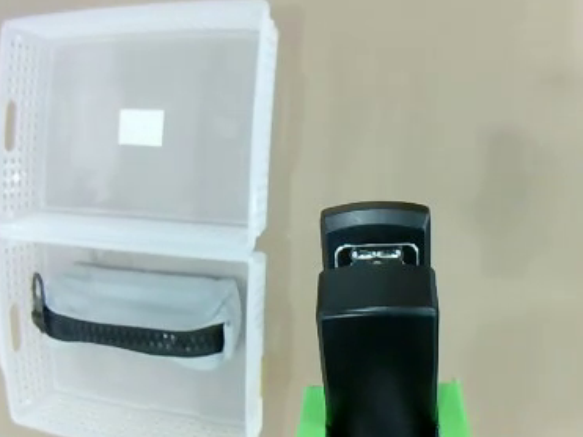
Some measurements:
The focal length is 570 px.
### Say the depth of the spot at [418, 354].
A) 0.04 m
B) 0.20 m
C) 0.06 m
D) 0.11 m
D

### how far away is the spot at [443, 231] from the camera in this shot
A) 0.51 m
B) 0.92 m
A

### Estimate the distance that separates the spot at [231, 107] and the spot at [443, 231].
A) 0.59 m
B) 0.14 m
C) 0.23 m
D) 0.37 m
C

### How far is the spot at [579, 77] from me, looking through this camera?
A) 0.82 m
B) 1.44 m
C) 0.46 m
D) 0.26 m
C

